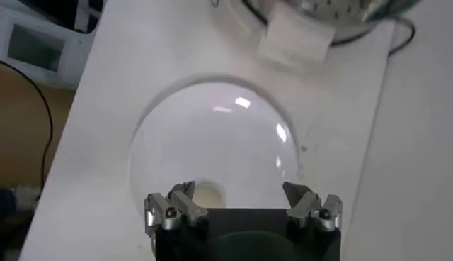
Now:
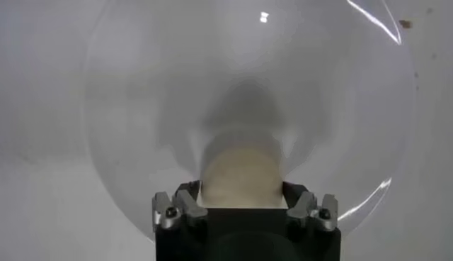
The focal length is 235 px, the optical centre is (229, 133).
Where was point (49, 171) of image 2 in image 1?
[93, 175]
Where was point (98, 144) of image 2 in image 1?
[128, 169]
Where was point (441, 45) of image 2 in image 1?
[317, 166]
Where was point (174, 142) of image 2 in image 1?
[169, 178]
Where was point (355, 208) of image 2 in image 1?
hidden
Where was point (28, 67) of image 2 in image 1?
[102, 115]
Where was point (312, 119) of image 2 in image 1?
[245, 186]
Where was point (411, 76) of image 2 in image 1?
[298, 178]
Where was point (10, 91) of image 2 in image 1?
[87, 124]
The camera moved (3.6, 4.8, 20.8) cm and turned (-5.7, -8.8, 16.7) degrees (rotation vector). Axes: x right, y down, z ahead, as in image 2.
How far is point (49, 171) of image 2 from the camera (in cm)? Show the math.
In image 1: (93, 175)
Lens distortion: small
Without the rotation = (93, 175) rotated by (5.7, 8.8, -16.7) degrees = (152, 179)
Shift in x = 152 − 49 = 103 px
Pixels from centre = 152 − 229 = -77 px
Depth = (focal length × move right − pixels from centre × move ahead) / shift = (235 × 3.6 − (-77) × 20.8) / 103 = (846 − (-1601.6)) / 103 = 2447.6 / 103 = 23.8 cm
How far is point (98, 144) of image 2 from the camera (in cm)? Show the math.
In image 1: (128, 169)
Lens distortion: small
Without the rotation = (128, 169) rotated by (5.7, 8.8, -16.7) degrees = (179, 165)
Shift in x = 179 − 98 = 81 px
Pixels from centre = 179 − 229 = -50 px
Depth = (focal length × move right − pixels from centre × move ahead) / shift = (235 × 3.6 − (-50) × 20.8) / 81 = (846 − (-1040)) / 81 = 1886 / 81 = 23.3 cm
